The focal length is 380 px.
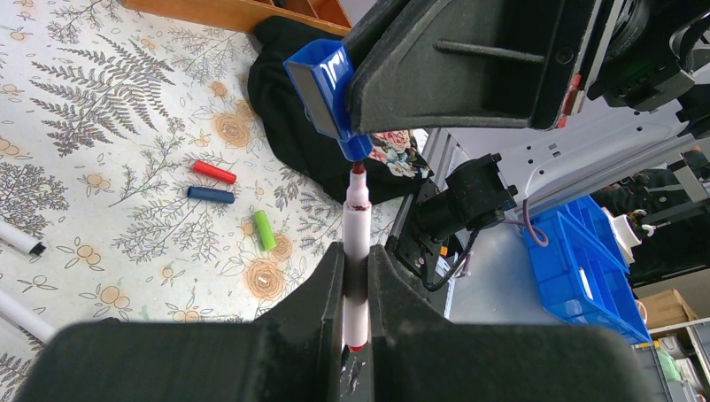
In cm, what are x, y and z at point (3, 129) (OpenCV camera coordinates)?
(-25.6, -5.2, 28.0)

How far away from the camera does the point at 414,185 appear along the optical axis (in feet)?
1.923

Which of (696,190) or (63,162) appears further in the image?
(696,190)

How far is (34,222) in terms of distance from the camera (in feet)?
0.872

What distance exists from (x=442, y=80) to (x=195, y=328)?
10.4cm

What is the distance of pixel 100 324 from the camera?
0.034 m

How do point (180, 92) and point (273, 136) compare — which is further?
point (273, 136)

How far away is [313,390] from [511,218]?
2.709 ft

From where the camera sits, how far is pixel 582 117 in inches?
17.79

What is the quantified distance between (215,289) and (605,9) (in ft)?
1.053

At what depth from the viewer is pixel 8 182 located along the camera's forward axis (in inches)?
10.51

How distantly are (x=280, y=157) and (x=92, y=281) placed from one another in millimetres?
229

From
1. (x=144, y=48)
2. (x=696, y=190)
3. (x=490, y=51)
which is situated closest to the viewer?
(x=490, y=51)

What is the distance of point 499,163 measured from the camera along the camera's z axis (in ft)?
1.613

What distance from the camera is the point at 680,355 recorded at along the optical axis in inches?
130.06

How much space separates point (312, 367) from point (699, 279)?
5.142 metres

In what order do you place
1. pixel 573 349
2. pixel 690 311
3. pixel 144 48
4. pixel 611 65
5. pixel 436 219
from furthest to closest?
pixel 690 311 > pixel 436 219 > pixel 144 48 > pixel 611 65 > pixel 573 349

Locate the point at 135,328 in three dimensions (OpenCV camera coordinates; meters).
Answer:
(-0.019, 0.011, 0.033)

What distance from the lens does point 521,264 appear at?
768 millimetres

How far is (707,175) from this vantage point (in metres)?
0.812

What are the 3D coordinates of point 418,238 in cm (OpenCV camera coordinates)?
(9.0, 5.3, 54.0)

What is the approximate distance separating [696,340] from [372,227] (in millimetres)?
4255

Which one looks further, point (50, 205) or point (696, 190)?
point (696, 190)
